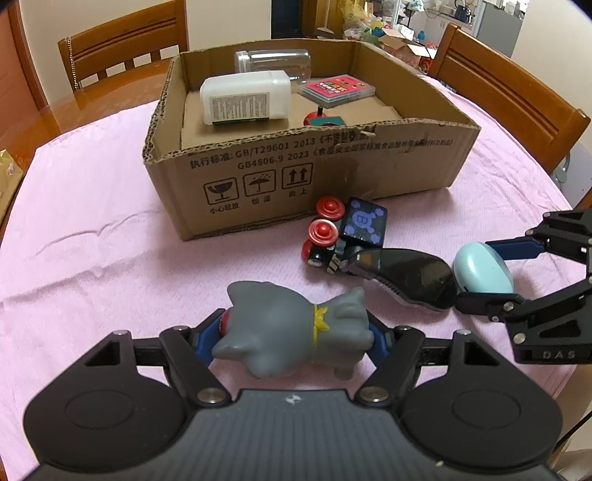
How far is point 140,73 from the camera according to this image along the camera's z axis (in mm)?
396

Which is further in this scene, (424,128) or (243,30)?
(243,30)

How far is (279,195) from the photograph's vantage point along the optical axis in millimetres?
181

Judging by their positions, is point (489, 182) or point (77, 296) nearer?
point (77, 296)

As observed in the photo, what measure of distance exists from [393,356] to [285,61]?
33.3 cm

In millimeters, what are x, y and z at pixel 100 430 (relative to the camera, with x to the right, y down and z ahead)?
(-42, 39, 39)

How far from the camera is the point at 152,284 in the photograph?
171 mm

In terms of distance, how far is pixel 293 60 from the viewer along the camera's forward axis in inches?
11.06

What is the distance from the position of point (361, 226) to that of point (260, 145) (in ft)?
0.266

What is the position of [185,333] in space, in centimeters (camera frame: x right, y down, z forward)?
(-4.2, 3.4, 10.0)

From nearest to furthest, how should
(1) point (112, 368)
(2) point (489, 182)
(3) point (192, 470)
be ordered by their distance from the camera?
(3) point (192, 470) → (1) point (112, 368) → (2) point (489, 182)

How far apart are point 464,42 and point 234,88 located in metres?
0.569

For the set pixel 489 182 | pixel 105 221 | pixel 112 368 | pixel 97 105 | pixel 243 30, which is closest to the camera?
pixel 112 368

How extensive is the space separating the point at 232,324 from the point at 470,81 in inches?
25.96

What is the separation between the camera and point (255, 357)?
10.8cm

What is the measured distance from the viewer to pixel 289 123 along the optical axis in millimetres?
259

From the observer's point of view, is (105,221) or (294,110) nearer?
(105,221)

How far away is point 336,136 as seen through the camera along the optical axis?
15.2 centimetres

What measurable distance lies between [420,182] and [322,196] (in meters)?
0.093

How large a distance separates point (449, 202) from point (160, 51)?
2.799 feet

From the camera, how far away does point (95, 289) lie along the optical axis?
0.165 m

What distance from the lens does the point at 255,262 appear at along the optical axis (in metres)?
0.185

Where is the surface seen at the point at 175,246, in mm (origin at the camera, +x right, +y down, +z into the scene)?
(-85, -2, 188)
